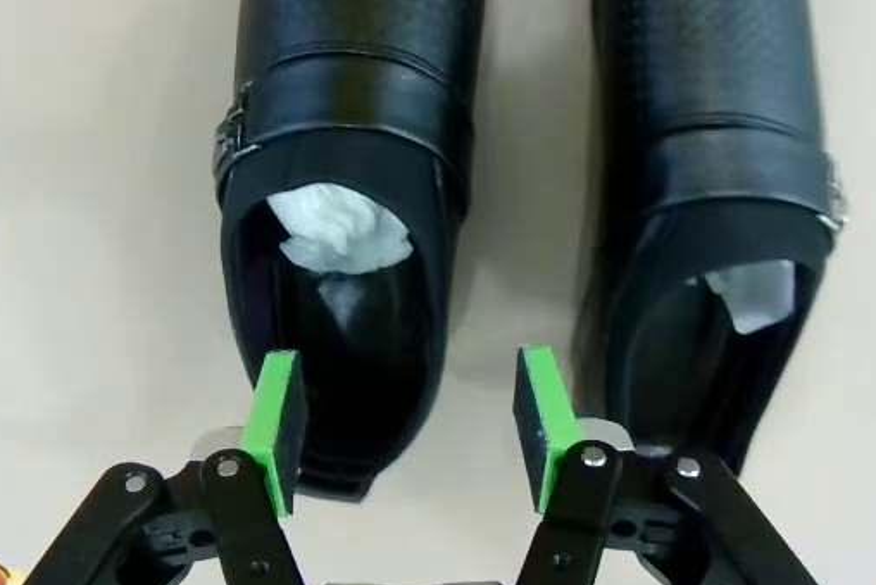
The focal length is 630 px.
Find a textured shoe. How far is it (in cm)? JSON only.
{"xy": [345, 135], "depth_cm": 15.8}
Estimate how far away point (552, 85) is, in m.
0.234
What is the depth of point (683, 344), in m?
0.196
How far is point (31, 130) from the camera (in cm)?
25.9
